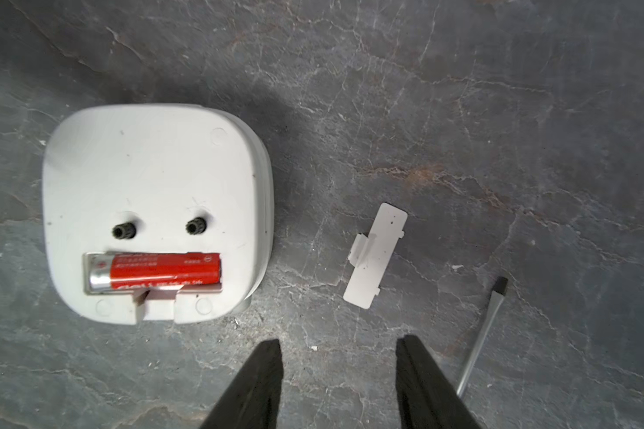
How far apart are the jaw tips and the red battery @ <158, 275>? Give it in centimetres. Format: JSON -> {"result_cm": 8.6}
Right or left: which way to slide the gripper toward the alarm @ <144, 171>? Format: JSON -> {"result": "left"}
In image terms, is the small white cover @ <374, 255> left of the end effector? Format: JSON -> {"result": false}
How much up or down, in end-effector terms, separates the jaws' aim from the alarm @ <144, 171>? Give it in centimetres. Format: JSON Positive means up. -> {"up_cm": 4.1}
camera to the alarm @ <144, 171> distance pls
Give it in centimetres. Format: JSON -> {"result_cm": 12.6}
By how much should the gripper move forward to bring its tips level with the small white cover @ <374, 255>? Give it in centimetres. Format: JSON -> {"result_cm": 7.5}
